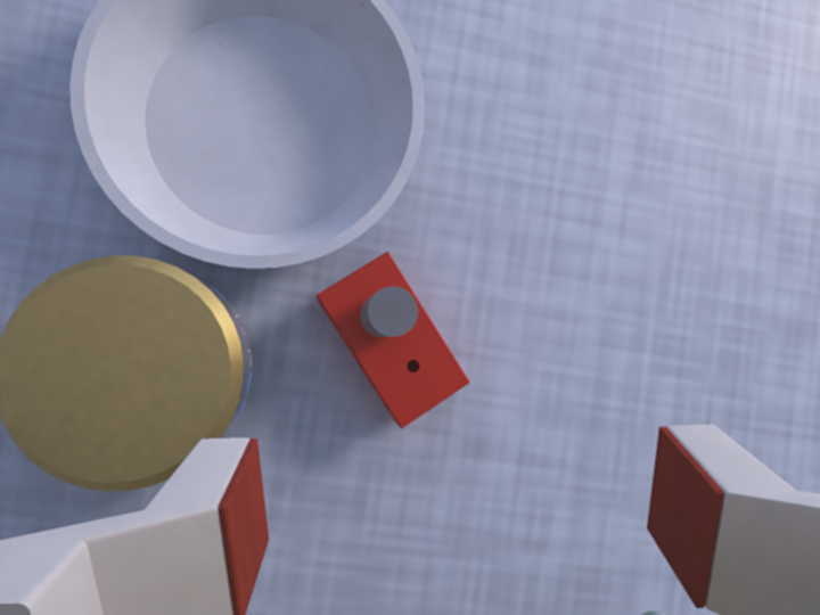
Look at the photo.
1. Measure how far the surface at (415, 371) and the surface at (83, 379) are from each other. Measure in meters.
0.121 meters
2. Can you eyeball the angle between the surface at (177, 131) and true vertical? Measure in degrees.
90°
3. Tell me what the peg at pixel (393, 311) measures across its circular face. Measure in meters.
0.017 meters
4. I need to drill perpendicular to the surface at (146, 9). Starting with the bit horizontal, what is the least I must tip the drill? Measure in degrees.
25°
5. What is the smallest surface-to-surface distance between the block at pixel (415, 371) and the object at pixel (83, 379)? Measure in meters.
0.032 meters
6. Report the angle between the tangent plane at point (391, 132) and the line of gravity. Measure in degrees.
27°
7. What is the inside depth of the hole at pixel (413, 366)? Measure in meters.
0.009 meters
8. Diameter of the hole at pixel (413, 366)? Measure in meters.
0.005 meters
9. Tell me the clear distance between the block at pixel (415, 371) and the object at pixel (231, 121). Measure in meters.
0.012 meters
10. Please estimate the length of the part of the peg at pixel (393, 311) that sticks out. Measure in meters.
0.038 meters
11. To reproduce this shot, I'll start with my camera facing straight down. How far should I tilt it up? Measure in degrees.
10°
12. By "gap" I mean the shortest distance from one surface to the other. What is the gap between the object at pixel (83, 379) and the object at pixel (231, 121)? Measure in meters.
0.005 meters
